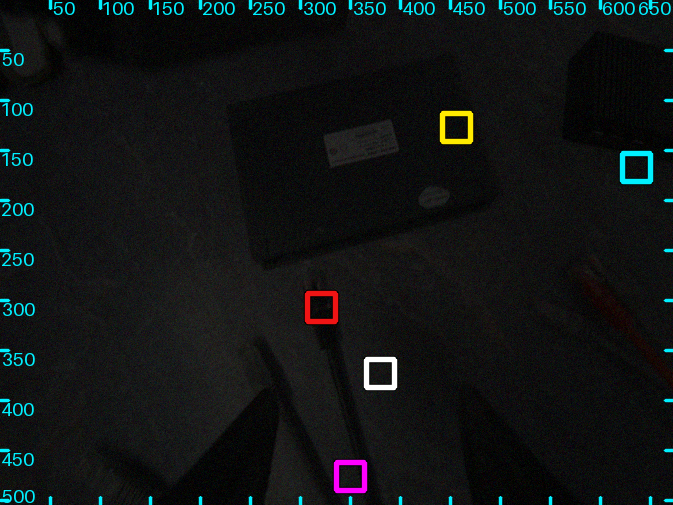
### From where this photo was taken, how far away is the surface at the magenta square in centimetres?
About 17.4 cm from the camera.

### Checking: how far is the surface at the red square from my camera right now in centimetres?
It's 18.1 cm away.

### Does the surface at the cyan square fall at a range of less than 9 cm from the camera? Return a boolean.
false

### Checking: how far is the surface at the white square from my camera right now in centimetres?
Estimated at 18.1 cm.

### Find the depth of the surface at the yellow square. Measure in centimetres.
Roughly 17.6 cm.

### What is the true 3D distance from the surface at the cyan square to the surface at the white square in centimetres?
Around 23.5 cm.

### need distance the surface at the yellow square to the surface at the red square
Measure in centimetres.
About 13.9 cm, straight-line.

